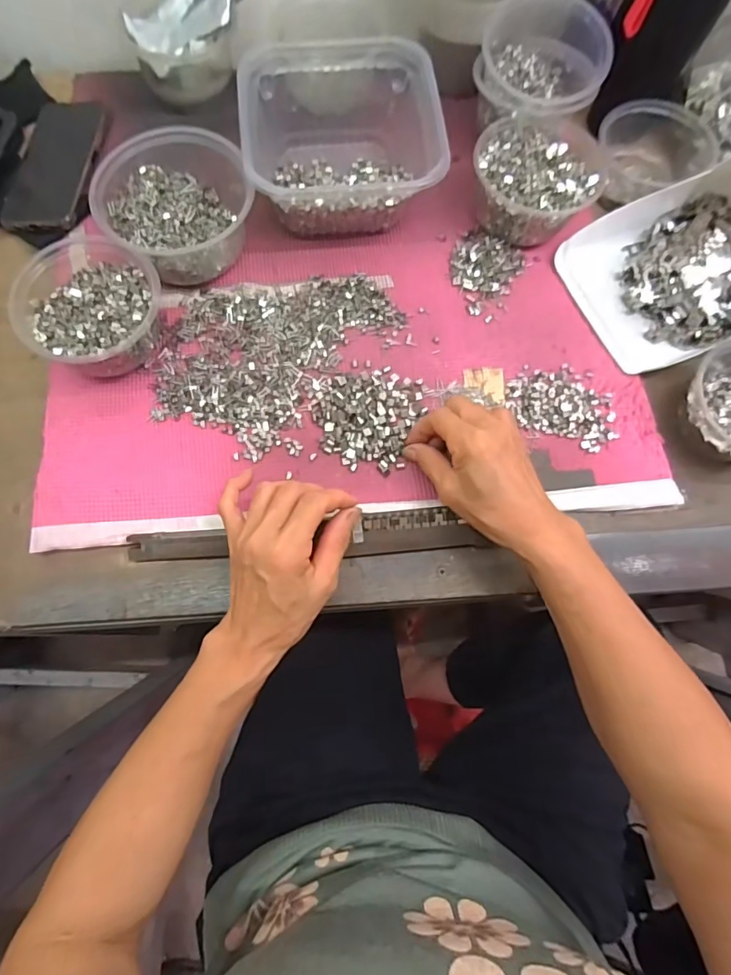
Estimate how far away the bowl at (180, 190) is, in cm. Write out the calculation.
Endpoints: (89, 198), (254, 198)
Real span: about 14.9 cm
Span in pixels = 254 - 89 = 165 px
Focal length: about 490 px
Distance from the camera = focal length * real span / span in pixels = 490 * 14.9 / 165 = 44.2 cm
